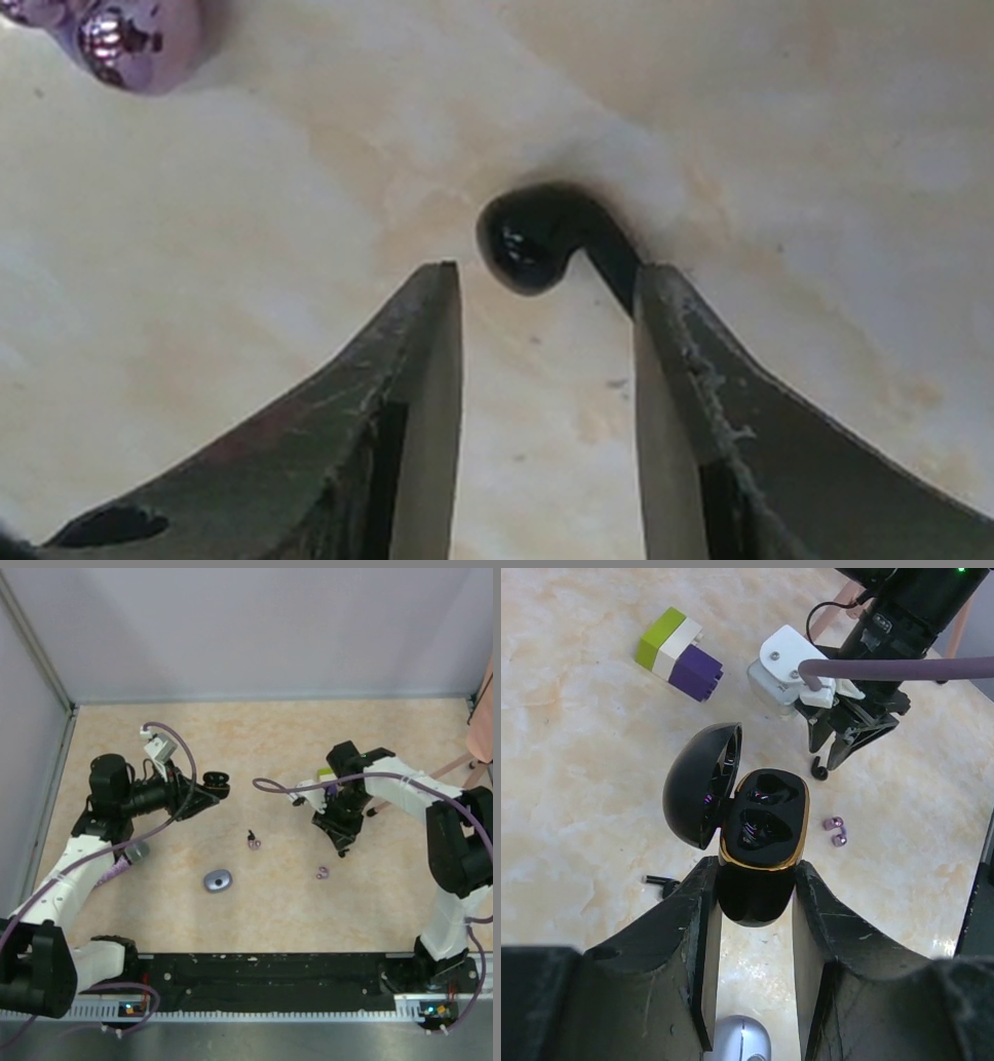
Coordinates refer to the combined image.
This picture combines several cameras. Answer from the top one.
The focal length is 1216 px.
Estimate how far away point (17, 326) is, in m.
0.216
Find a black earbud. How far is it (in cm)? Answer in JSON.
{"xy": [527, 239], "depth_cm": 17.1}
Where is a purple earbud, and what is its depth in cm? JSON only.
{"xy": [99, 15], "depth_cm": 15.7}
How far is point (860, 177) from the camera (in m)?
0.165
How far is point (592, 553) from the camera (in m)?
0.220
